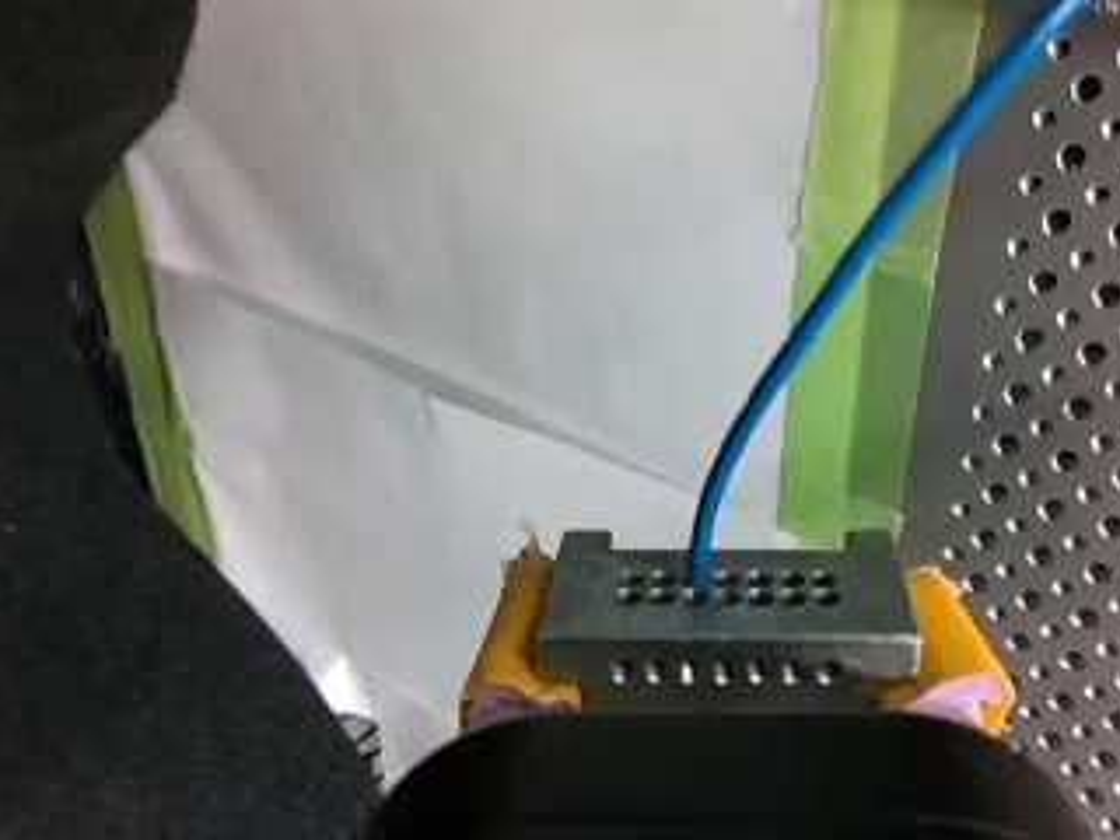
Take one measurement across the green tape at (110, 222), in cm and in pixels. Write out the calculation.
Physical span ≈ 21.6 cm
Edge pixels: (104, 194), (188, 534)
Span in pixels = √((188 − 104)² + (534 − 194)²) = 350 px
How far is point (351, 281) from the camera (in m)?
0.498
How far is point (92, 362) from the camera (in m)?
0.622
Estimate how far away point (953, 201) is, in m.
0.341
